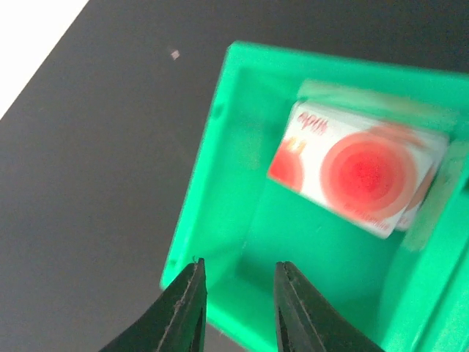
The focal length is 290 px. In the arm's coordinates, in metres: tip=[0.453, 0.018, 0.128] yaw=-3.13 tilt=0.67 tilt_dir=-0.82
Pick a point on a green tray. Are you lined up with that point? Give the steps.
Green tray: at (401, 289)
Where the gripper would land, going straight down: (320, 228)
Error right in the picture ≈ 0.048 m
Error up in the picture ≈ -0.013 m
Picture right, in the arm's axes = (cos(yaw), sin(yaw)) = (cos(-3.13), sin(-3.13)) = (-1.000, -0.012)
Picture up, in the arm's axes = (-sin(yaw), cos(yaw)) = (0.012, -1.000)
Move = error right × picture right + error up × picture up = 0.048 × (-1.000, -0.012) + (-0.013) × (0.012, -1.000) = (-0.048, 0.012) m
Target = tip + move = (0.453, 0.018) + (-0.048, 0.012) = (0.405, 0.030) m
Length of the move = √((-0.048)² + 0.012²) = 0.049 m
Lined up (within 0.02 m)? 0.049 ≥ 0.02, so no
